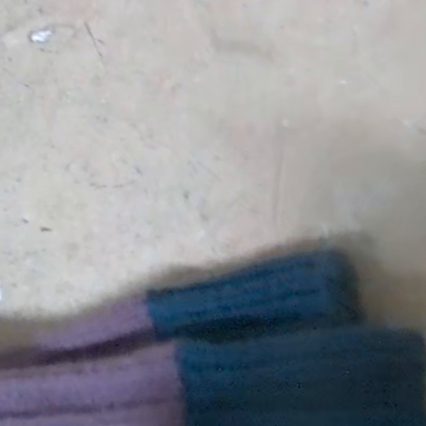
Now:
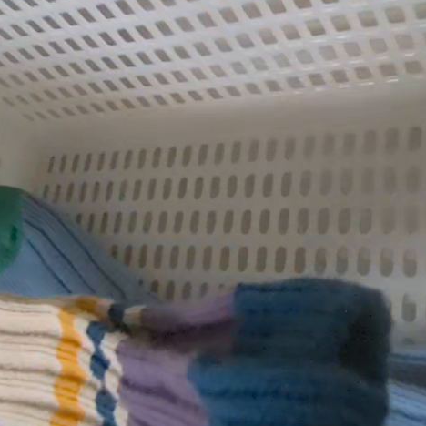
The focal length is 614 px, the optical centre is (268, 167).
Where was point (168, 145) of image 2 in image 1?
out of view
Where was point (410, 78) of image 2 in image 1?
out of view
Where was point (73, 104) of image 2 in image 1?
out of view
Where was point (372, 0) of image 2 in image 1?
out of view
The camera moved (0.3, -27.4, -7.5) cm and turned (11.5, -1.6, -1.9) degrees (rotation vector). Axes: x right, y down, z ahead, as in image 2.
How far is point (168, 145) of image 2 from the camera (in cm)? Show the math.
Match in image 1: out of view, so can't triangulate
Depth by eye ≈ 31.3 cm
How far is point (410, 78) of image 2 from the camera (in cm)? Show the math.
Match in image 1: out of view, so can't triangulate
Depth by eye ≈ 24.6 cm
